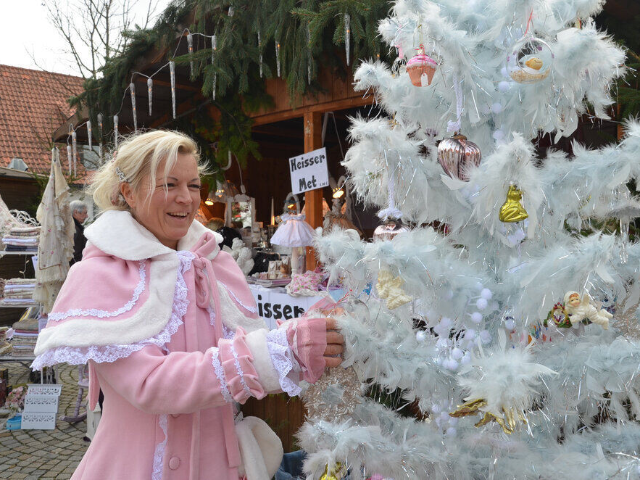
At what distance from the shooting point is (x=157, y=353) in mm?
1345

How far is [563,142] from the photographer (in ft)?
14.3

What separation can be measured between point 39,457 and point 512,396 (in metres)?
4.76

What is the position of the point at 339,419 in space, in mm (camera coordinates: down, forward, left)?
(501, 1423, -55)

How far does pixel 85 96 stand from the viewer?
20.9 ft

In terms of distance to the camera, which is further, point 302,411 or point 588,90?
point 302,411

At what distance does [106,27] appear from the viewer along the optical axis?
14100 mm

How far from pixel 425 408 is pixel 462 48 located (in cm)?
107

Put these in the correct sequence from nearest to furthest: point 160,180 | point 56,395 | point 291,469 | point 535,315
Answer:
point 535,315 < point 160,180 < point 291,469 < point 56,395

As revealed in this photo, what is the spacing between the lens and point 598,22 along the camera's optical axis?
364 cm

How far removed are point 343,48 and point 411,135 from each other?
3.12 meters

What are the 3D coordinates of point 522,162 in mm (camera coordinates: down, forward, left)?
(-158, 1027, -410)

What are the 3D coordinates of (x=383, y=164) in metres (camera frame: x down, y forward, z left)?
(-0.19, 1.25, -0.16)

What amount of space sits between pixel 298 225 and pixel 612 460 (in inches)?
155

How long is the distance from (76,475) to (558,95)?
170cm

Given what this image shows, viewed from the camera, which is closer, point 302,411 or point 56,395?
point 302,411

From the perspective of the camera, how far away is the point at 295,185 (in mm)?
5189

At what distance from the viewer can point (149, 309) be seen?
53.7 inches

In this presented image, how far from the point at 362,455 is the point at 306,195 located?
14.4 ft

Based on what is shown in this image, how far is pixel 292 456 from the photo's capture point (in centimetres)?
289

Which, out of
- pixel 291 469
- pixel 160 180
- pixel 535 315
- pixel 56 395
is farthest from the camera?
pixel 56 395

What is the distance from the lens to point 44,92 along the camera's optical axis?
15864 mm

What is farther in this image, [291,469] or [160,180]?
[291,469]
